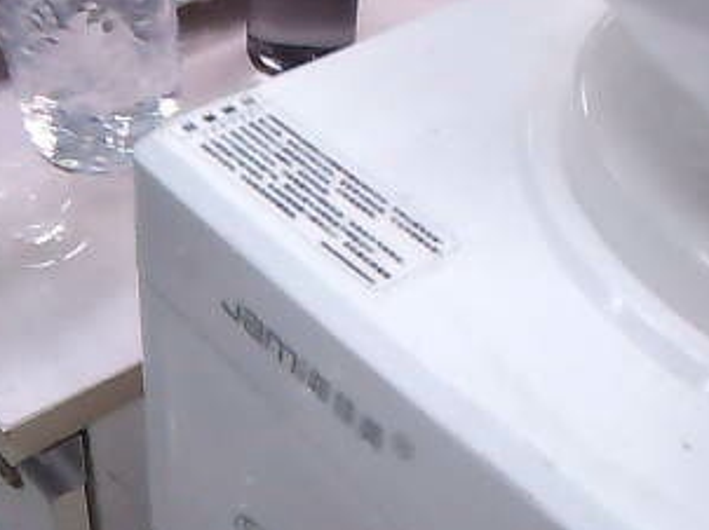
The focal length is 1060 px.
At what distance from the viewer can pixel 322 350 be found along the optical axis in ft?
0.795

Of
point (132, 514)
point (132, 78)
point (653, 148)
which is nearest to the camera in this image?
point (653, 148)

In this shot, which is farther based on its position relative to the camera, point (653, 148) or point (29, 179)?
point (29, 179)

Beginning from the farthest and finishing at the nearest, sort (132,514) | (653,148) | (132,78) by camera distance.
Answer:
1. (132,514)
2. (132,78)
3. (653,148)

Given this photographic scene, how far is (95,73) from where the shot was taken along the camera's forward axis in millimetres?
469

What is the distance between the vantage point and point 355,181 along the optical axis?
10.61 inches

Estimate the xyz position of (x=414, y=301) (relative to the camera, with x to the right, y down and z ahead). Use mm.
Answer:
(13, 8, 240)

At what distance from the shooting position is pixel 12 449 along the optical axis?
0.467 meters

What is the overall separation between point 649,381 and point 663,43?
0.070 meters

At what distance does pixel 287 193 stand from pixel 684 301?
9.7 cm

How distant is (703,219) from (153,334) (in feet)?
0.508

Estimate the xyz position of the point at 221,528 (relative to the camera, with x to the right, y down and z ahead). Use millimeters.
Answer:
(-41, 81, 323)

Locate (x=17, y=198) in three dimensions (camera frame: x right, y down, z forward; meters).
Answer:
(-0.180, -0.035, 0.579)

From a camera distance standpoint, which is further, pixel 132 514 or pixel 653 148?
pixel 132 514

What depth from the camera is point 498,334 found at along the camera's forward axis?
0.234m

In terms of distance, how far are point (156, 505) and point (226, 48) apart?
1.397ft

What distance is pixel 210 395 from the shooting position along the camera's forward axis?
29.4 cm

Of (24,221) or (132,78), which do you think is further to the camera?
(24,221)

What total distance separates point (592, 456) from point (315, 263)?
0.077 meters

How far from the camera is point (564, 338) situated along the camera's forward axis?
23.4 centimetres

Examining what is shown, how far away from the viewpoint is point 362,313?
0.236 metres

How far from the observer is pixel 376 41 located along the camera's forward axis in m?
0.320

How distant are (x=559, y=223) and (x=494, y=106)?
2.08 inches
